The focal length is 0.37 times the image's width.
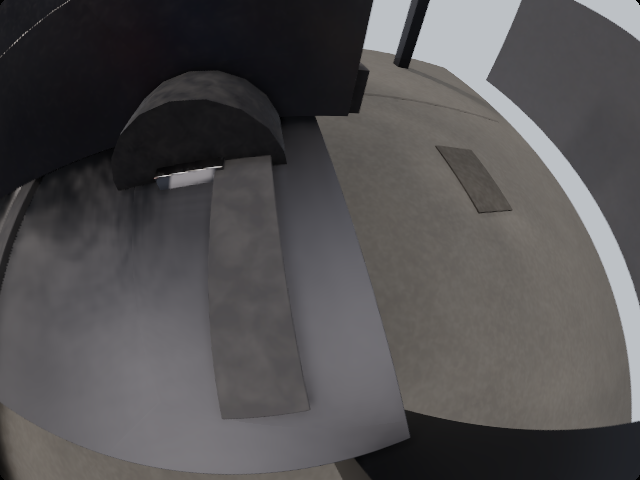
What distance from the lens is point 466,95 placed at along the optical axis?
11.864 ft

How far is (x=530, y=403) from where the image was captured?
38.07 inches

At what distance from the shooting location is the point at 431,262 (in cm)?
148.5

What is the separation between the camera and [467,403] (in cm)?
101.0

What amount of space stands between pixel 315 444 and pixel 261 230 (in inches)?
13.56

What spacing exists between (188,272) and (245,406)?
234mm

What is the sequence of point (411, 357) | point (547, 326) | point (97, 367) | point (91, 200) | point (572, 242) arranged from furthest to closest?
point (572, 242) → point (547, 326) → point (411, 357) → point (91, 200) → point (97, 367)

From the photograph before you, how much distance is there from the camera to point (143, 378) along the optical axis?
0.258m

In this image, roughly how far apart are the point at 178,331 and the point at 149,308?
71 mm

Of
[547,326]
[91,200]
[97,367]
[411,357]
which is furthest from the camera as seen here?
[547,326]

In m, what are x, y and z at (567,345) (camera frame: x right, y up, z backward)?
(2.304, -0.982, -1.199)

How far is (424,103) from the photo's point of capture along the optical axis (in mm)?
2844

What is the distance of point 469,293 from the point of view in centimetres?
139.4

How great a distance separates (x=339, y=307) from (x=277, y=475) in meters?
1.155

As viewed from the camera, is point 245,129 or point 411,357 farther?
point 411,357

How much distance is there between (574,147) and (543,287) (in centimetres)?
540.0

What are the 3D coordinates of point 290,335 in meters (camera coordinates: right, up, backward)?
(-0.040, -0.130, -0.306)

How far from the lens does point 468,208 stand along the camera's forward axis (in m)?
1.812

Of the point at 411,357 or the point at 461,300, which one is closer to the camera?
the point at 411,357

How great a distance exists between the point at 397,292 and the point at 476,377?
0.794m

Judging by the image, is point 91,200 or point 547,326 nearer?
point 91,200

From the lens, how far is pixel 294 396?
0.865 ft

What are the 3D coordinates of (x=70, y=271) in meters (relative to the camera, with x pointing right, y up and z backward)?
(-0.541, -0.068, -0.312)
